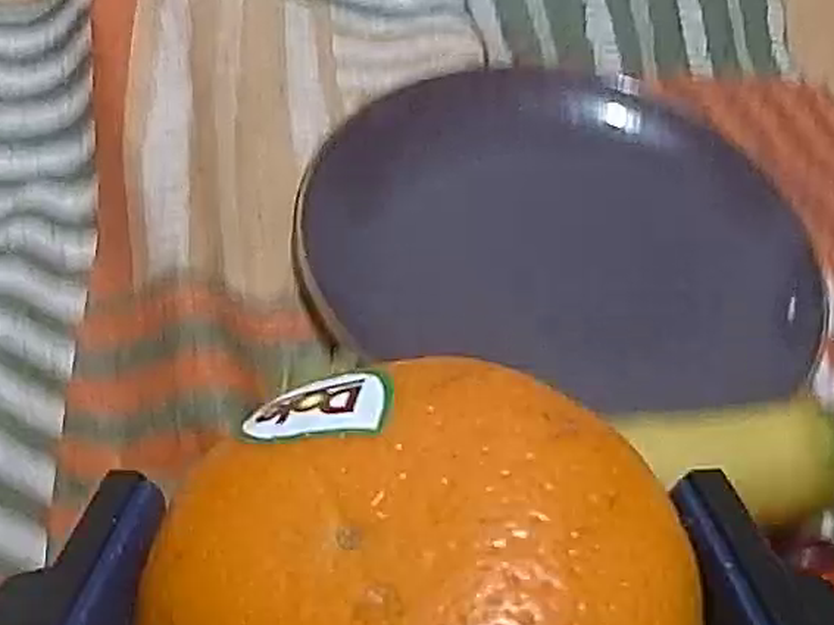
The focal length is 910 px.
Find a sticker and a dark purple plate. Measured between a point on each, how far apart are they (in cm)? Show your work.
Sticker: at (347, 402), depth ~ 10.0 cm
Dark purple plate: at (568, 228), depth ~ 33.4 cm
Gap across the image ~ 6.8 cm
Depth gap = 33.4 - 10.0 = 23.4 cm
Distance = sqrt(gap across the image**2 + depth gap**2) = sqrt(6.8**2 + 23.4**2) = 24.4 cm
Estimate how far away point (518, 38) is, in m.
0.460
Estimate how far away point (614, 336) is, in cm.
30.1
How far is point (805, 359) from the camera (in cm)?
28.7
